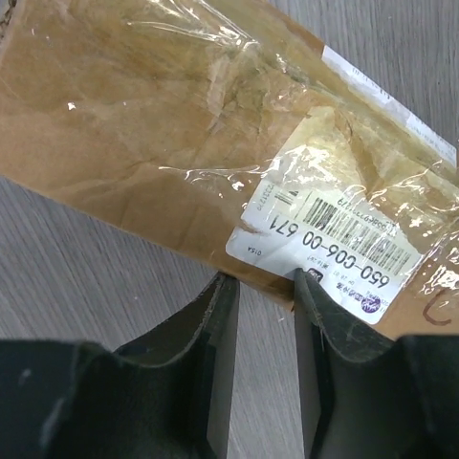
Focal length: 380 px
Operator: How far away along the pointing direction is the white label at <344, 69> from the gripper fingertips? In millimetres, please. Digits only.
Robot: 56
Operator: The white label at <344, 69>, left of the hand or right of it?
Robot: right
